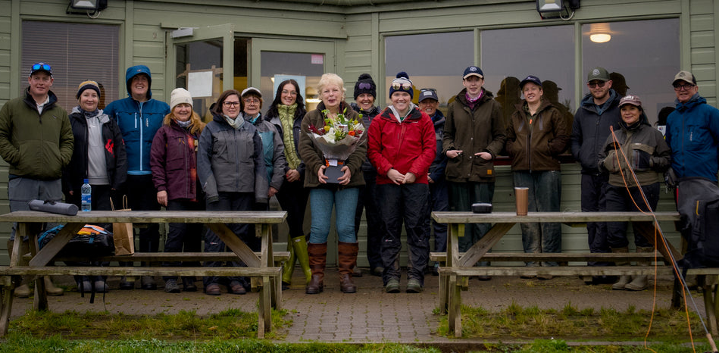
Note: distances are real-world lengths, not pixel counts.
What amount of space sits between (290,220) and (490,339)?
3047mm

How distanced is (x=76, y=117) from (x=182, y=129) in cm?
107

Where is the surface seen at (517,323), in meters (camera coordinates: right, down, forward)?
(1.16, 1.07, 5.41)

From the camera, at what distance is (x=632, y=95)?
8035 millimetres

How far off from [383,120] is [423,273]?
1.51 meters

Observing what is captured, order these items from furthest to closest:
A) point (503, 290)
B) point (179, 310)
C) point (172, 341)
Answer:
point (503, 290) → point (179, 310) → point (172, 341)

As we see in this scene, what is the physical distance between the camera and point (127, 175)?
7.48m

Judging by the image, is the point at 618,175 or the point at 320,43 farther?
the point at 320,43

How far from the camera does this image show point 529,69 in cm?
859

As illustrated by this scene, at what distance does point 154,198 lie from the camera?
759 cm

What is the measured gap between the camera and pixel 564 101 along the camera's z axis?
844 cm

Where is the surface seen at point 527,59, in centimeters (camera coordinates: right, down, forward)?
(195, -136, 861)

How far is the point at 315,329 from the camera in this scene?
5.34 meters

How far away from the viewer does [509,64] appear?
8.68m

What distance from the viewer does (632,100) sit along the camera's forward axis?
706 cm

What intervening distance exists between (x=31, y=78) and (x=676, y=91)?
20.0ft

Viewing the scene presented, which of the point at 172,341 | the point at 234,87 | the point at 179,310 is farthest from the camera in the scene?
the point at 234,87

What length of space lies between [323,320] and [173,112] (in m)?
2.90

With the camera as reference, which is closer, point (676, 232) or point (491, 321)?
point (491, 321)

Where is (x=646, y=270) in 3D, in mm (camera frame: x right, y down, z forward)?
(1975, 643, 5082)

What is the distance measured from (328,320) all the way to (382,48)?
438 centimetres

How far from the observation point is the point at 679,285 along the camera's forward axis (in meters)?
5.89

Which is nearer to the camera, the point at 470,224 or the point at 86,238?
the point at 86,238
